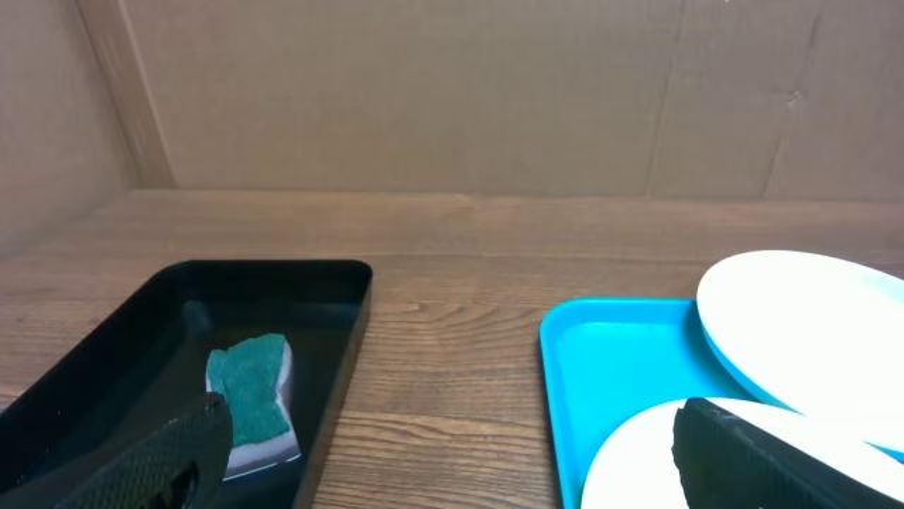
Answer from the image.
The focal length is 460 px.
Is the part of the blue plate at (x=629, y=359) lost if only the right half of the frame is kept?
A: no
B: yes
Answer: A: no
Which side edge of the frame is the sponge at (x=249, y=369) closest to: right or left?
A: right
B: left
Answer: B: left
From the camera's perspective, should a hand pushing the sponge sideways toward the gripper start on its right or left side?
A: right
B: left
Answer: B: left
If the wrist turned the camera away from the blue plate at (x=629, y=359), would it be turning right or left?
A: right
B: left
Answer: B: left
